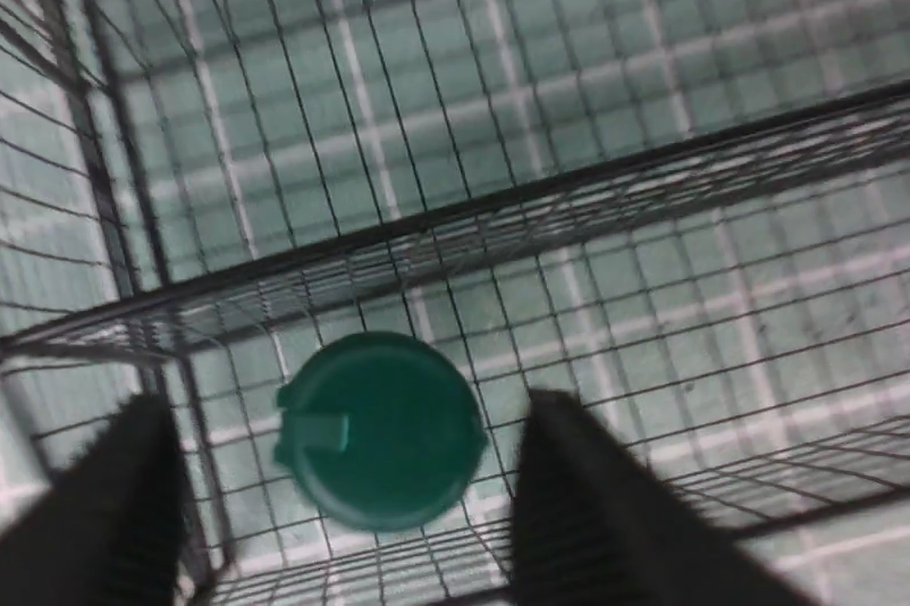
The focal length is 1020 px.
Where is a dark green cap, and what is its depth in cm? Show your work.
Pixel: (379, 431)
Edges: (314, 354), (446, 512)
Size in pixels = sqrt((446 - 314)^2 + (512 - 354)^2) = 206 px
True size: about 3.8 cm
Distance = focal length * true size / size in pixels = 1020 * 3.8 / 206 = 18.8 cm
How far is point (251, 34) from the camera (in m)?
0.345
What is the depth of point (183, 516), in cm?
11.3
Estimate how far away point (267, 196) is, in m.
0.336
